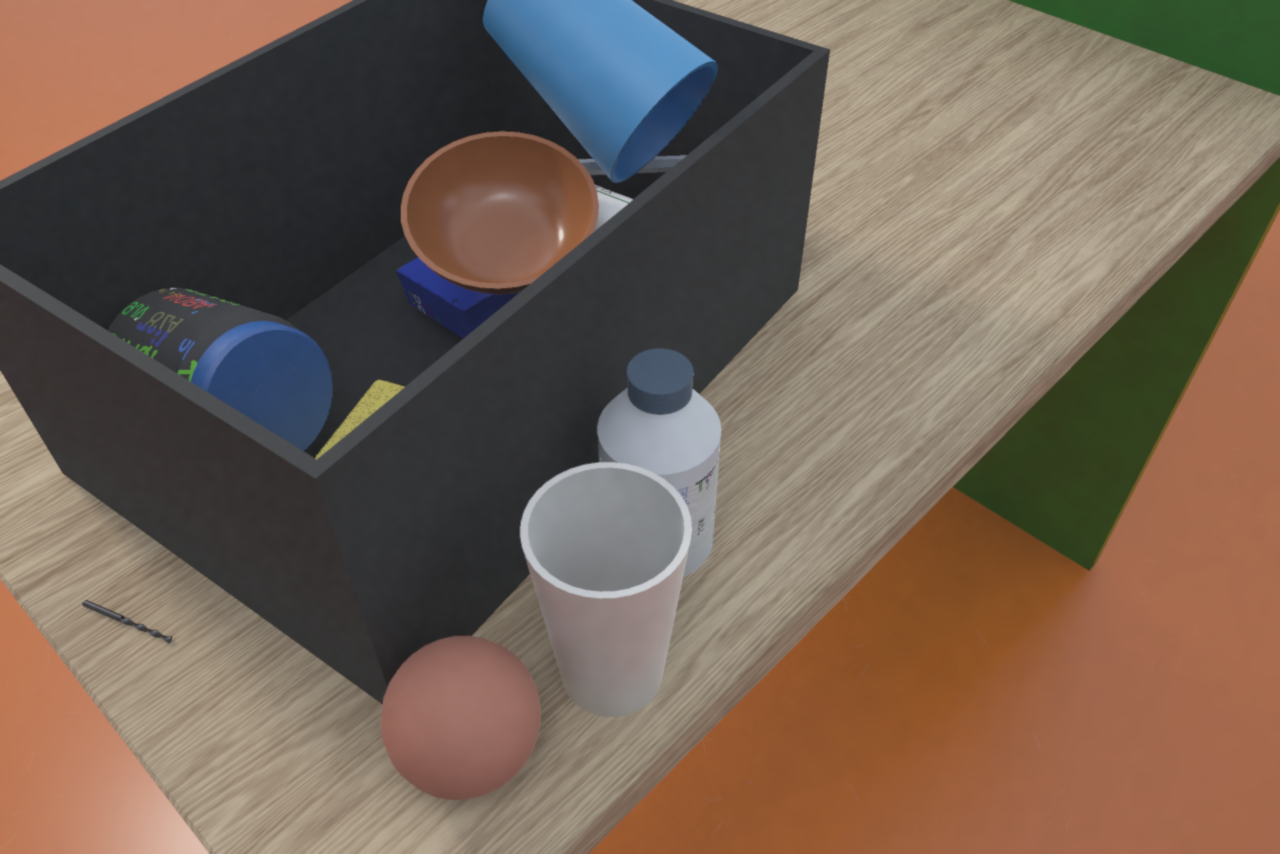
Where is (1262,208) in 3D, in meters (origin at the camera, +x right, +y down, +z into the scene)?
(0.548, -0.193, 0.940)

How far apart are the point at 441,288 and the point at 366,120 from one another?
123 mm

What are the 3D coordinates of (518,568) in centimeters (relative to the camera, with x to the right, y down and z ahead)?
(-6.1, 7.2, 54.0)

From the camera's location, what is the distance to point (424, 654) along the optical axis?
450 mm

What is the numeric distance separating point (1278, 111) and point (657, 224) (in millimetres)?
643

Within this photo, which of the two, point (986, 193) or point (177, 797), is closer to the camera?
point (177, 797)

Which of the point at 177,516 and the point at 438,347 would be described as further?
the point at 438,347

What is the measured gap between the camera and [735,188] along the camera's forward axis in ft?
1.845

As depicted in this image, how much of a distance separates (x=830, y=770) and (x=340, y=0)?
2.032 metres

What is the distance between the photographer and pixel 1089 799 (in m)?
1.123

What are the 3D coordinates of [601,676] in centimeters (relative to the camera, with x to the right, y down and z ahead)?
(-1.7, 10.9, 46.4)

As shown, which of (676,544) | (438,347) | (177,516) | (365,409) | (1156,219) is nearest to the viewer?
(676,544)

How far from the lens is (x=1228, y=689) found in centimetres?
121.1

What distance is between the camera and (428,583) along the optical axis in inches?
18.56

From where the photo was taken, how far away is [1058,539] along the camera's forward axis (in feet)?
4.369

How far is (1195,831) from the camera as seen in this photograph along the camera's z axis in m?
1.099

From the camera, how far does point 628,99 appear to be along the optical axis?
20.77 inches

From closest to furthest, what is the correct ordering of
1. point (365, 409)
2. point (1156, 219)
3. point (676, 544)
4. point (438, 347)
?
point (676, 544)
point (365, 409)
point (438, 347)
point (1156, 219)

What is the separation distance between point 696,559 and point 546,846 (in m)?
0.160

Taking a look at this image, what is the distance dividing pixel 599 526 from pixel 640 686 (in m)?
0.075

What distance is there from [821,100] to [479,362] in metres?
0.292

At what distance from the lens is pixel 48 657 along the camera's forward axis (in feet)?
4.081
